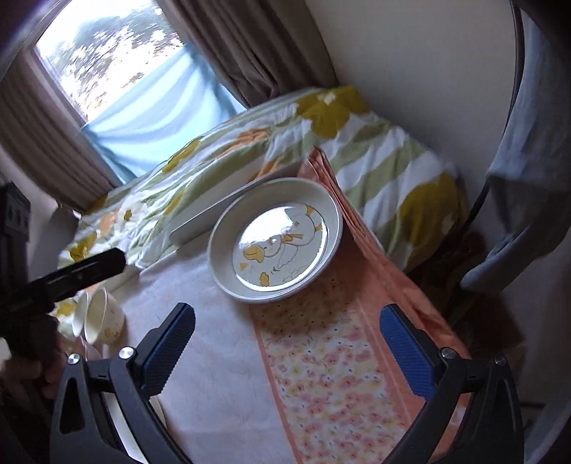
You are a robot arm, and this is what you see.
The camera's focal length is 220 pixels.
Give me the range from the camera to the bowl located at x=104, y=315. 26.0 cm
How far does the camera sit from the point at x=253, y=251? 28.9 cm
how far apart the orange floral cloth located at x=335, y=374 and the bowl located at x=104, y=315 36.4 cm
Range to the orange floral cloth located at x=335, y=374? 17.6 cm
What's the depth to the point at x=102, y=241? 91.7 cm
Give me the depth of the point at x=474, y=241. 50.1 cm
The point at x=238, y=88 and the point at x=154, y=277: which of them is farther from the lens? the point at x=238, y=88
